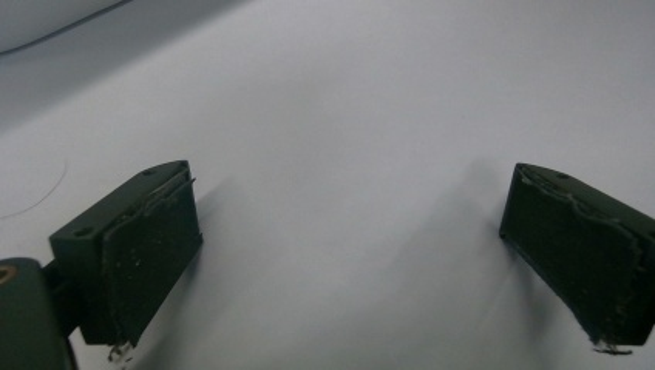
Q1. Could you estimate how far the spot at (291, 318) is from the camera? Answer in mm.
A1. About 88 mm.

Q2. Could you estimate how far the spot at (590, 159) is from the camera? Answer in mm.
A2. About 110 mm.

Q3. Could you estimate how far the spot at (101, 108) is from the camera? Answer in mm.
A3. About 113 mm.

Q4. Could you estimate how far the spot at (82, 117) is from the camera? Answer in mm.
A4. About 111 mm.

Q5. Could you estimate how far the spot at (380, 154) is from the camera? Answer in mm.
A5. About 109 mm.

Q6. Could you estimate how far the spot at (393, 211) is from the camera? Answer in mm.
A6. About 101 mm.

